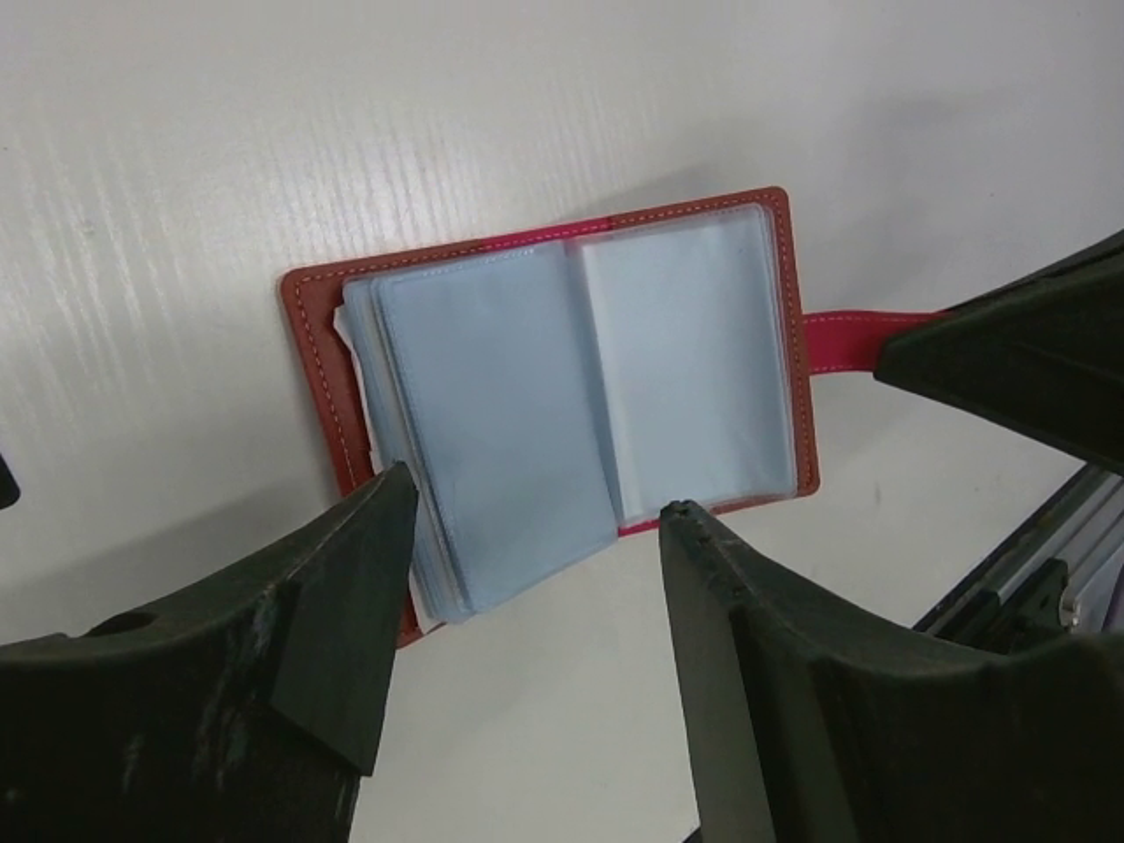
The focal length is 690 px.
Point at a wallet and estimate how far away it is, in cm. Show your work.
Pixel: (568, 378)
Endpoints: (333, 459), (802, 316)
Span in pixels = sqrt((802 - 333)**2 + (459 - 316)**2) = 490 px
Actual span ~ 14.9 cm
Depth = focal length * actual span / span in pixels = 690 * 14.9 / 490 = 21.0 cm
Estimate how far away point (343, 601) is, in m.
0.10
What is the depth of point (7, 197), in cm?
13.5
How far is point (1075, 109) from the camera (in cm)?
45.3
